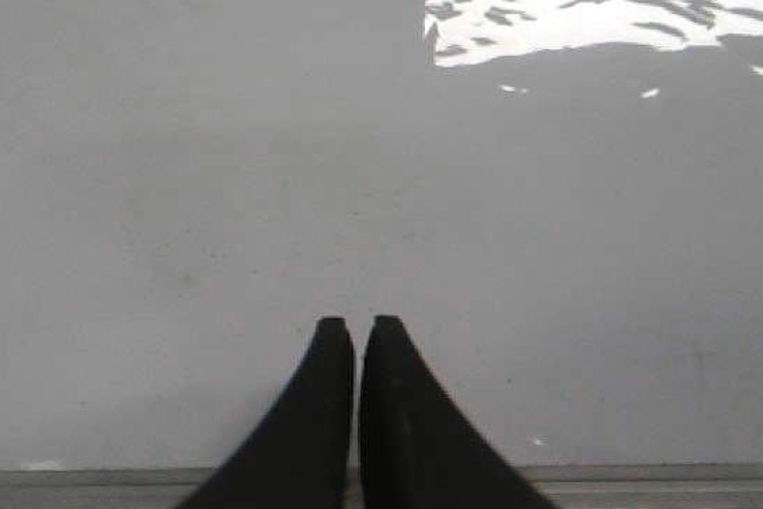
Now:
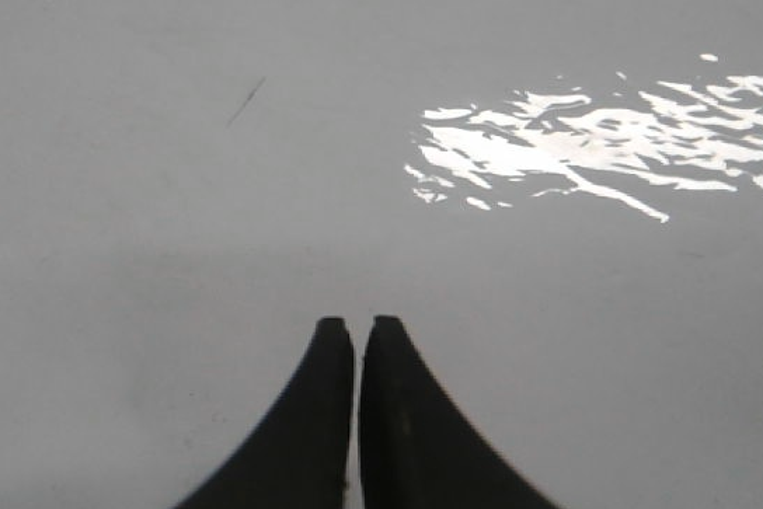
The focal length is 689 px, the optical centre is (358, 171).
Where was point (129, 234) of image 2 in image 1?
[109, 66]
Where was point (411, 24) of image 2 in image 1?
out of view
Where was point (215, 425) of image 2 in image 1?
[214, 262]
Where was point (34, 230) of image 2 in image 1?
[4, 65]
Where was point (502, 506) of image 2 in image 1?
on the gripper
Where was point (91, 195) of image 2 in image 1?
[64, 25]
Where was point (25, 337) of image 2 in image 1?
[6, 178]
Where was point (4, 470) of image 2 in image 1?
out of view
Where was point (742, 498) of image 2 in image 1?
out of view
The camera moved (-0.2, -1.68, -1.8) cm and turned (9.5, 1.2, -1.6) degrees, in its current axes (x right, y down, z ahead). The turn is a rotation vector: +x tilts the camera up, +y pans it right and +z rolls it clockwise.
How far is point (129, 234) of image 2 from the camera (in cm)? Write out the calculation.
Match in image 1: (109, 66)
Lens distortion: small
With the camera's turn undone = (109, 66) rotated by (-9.5, -1.2, 1.6) degrees = (97, 174)
Shift in y = 174 - 234 = -60 px
Pixels from centre = 174 - 171 = 3 px
Depth = (focal length * move down - pixels from centre * move ahead) / shift = (689 * (-1.68) - 3 * (-1.8)) / (-60) = (-1157.52 - (-5.4)) / (-60) = -1152.12 / (-60) = 19.2 cm
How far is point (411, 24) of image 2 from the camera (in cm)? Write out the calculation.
Match in image 1: out of view, so can't triangulate
Estimated depth ~ 20.7 cm
